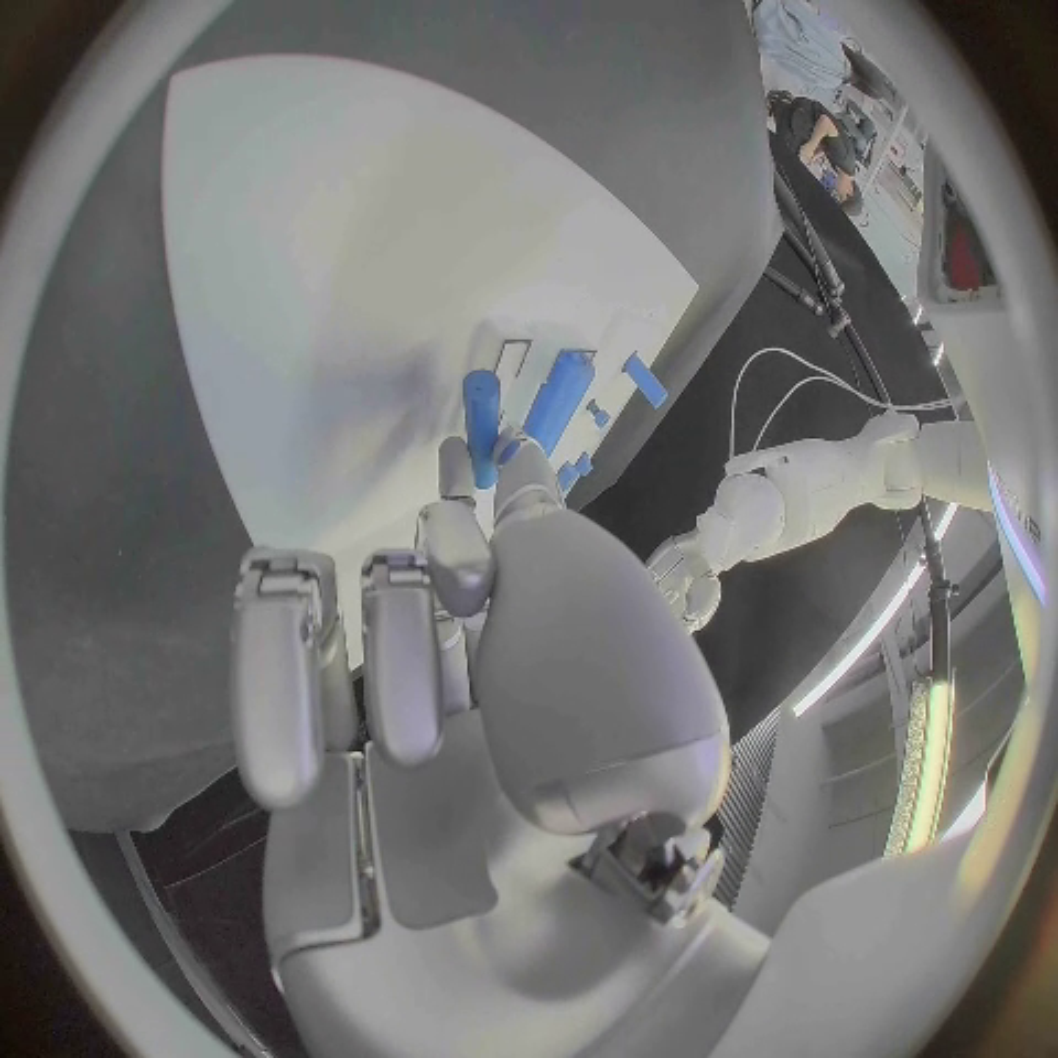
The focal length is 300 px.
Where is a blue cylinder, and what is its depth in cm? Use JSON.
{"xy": [571, 375], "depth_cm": 14.4}
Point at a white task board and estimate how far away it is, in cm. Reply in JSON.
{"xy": [347, 241], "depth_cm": 5.8}
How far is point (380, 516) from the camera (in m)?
0.16
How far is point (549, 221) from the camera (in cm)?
9.6
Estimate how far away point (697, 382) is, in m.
0.60
